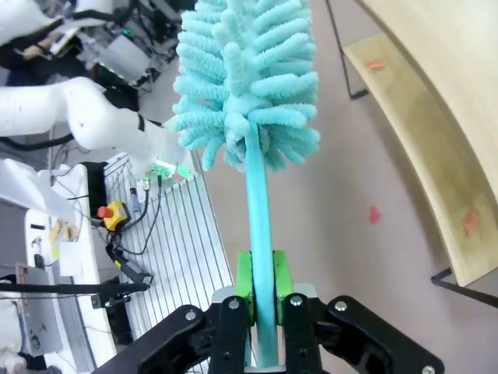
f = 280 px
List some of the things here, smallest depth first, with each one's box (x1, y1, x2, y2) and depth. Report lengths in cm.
1. wooden shelf: [344, 34, 498, 286]; 29.5 cm
2. red scrap: [369, 206, 381, 224]; 48.3 cm

